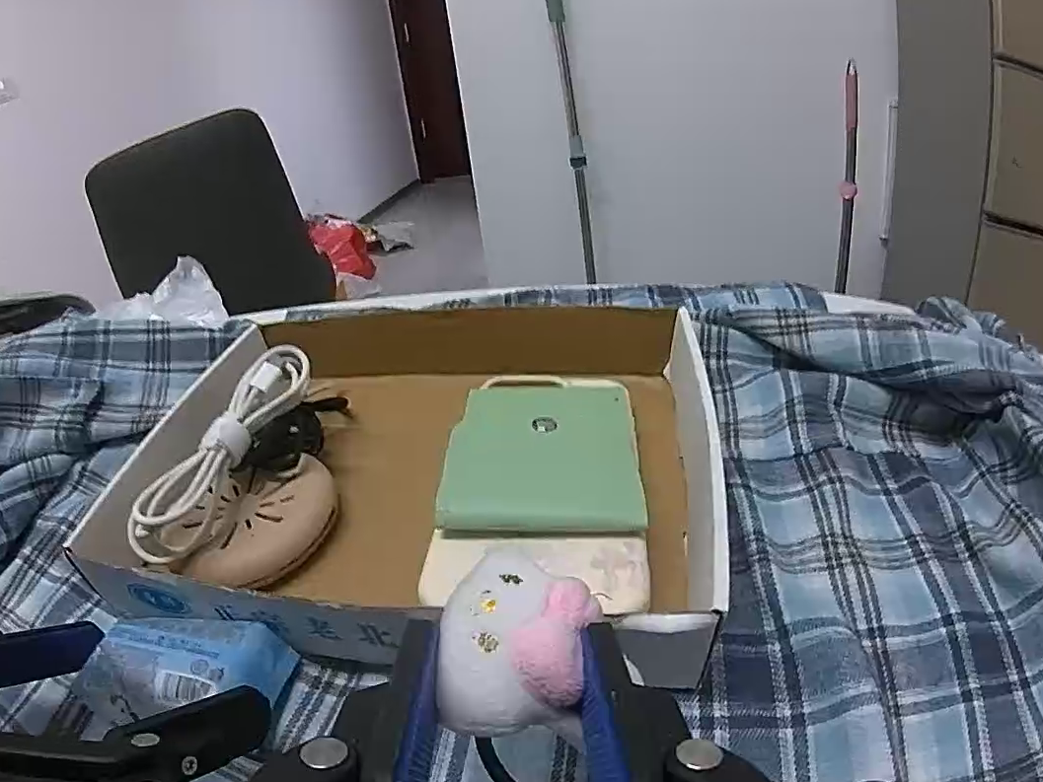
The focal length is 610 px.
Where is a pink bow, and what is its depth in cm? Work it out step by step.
Pixel: (544, 650)
Opposite edges: (516, 629), (580, 646)
Span in pixels = sqrt((580 - 516)^2 + (646 - 629)^2) = 66 px
True span ≈ 1.3 cm
Distance from the camera = focal length * true span / span in pixels = 610 * 1.3 / 66 = 12.0 cm
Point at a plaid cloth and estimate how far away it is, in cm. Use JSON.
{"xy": [972, 609], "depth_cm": 17.2}
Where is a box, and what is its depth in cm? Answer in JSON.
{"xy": [407, 369], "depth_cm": 32.8}
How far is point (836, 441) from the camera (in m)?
0.24
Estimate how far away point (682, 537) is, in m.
0.22
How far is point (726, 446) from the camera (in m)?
0.26
